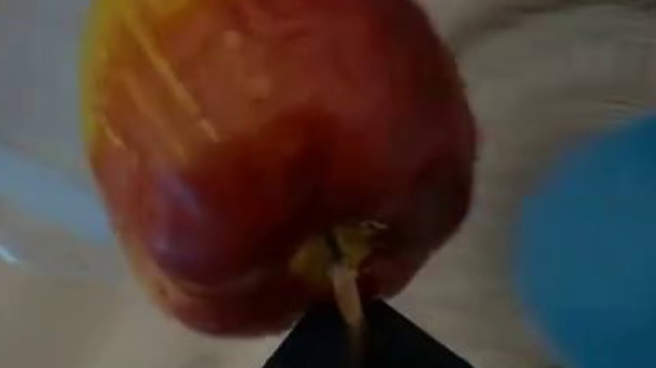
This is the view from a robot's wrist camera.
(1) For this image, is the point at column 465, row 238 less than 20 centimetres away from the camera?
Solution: No.
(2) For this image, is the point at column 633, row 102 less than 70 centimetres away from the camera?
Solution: Yes.
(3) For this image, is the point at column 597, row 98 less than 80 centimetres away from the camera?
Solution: Yes.
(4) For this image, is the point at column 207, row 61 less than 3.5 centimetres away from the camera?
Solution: No.
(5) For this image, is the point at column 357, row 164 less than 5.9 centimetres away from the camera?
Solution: No.
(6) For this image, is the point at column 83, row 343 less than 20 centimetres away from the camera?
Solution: No.
